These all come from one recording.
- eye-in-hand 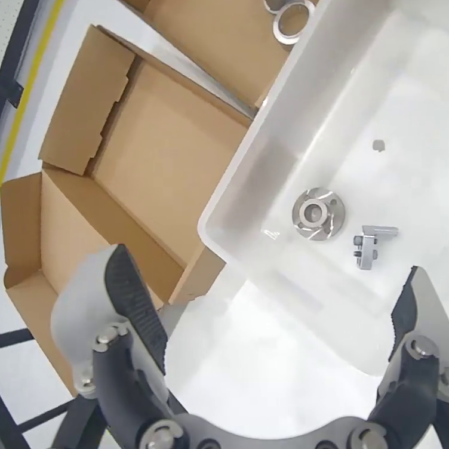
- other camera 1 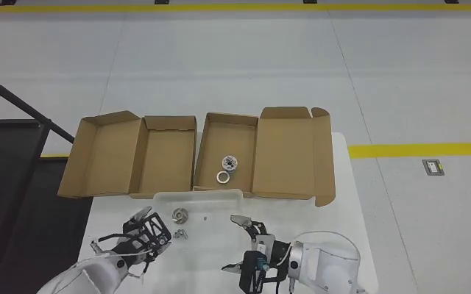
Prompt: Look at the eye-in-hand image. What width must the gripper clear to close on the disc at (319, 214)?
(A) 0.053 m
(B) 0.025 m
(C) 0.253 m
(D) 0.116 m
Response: (A)

